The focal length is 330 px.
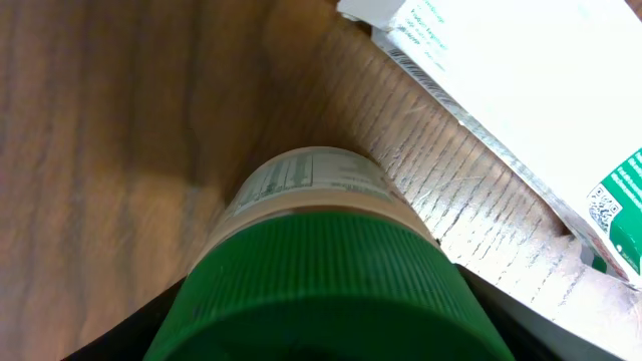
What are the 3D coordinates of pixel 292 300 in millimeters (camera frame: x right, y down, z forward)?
(-4, 18, 48)

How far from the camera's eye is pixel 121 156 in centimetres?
12.5

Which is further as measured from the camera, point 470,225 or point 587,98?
point 470,225

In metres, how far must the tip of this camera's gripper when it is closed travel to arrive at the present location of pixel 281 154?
0.054

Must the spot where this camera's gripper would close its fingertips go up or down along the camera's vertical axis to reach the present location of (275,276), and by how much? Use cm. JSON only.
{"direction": "up", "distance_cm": 1.9}

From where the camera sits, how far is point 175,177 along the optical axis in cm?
12.8

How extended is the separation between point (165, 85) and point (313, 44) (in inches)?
2.20

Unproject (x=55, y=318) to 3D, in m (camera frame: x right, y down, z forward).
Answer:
(-0.120, 0.064, 0.148)

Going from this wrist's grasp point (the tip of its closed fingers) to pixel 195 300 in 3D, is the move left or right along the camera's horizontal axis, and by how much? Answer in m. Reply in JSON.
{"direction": "left", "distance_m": 0.021}

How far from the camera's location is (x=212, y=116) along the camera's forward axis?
0.398ft

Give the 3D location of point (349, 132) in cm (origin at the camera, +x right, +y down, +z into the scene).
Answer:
(1.2, -1.8, 12.3)

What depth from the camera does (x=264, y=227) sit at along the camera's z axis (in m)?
0.068

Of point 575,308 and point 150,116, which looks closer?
point 150,116

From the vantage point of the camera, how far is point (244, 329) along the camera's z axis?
1.90 inches

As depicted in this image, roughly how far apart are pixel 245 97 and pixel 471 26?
76mm

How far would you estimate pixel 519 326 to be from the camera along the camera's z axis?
2.49 inches

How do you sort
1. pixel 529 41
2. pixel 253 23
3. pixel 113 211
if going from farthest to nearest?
pixel 113 211 > pixel 253 23 > pixel 529 41

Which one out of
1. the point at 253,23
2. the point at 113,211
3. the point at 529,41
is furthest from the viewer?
the point at 113,211

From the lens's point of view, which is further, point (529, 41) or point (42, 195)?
point (42, 195)

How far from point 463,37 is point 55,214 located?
6.40 inches

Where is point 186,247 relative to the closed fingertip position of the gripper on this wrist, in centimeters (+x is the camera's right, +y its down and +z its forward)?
(-5.6, -0.6, 4.2)

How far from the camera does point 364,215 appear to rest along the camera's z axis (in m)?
0.070

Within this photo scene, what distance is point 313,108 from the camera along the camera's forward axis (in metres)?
0.121

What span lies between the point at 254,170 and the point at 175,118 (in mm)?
35

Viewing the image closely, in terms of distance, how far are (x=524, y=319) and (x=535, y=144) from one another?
55 mm

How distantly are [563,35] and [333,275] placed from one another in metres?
0.091

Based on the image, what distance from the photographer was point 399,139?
0.124m
